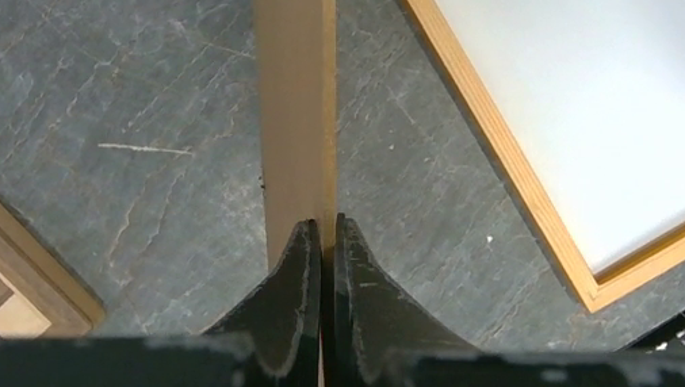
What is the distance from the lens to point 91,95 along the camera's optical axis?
1.335 feet

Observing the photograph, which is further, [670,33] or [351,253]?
[670,33]

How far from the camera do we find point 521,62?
40.0 centimetres

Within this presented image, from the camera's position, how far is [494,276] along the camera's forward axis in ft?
1.41

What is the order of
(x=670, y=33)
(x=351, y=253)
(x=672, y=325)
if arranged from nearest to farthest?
(x=351, y=253), (x=670, y=33), (x=672, y=325)

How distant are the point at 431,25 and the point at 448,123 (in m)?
0.07

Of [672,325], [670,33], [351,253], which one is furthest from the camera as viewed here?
[672,325]

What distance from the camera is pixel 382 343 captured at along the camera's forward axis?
0.251ft

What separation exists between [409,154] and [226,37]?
0.497 ft

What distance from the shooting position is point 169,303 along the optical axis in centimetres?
43.3

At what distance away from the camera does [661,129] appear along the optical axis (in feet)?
1.33

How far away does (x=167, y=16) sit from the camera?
0.40m

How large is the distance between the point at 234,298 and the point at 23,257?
147 mm

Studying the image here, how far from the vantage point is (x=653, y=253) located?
16.16 inches

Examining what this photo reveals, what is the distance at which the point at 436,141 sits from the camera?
1.354 feet

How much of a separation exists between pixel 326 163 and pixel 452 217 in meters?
0.31

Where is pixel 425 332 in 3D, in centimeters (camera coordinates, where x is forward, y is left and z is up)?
(8.1, -1.1, -1.9)

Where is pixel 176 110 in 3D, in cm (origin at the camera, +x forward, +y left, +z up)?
(40.9, 11.7, 5.9)

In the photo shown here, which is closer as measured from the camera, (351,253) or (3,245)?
(351,253)

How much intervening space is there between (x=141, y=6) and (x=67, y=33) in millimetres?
56

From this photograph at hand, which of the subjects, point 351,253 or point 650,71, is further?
point 650,71

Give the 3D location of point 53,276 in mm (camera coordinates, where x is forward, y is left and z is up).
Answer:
(411, 202, -58)

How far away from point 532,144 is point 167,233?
0.27m
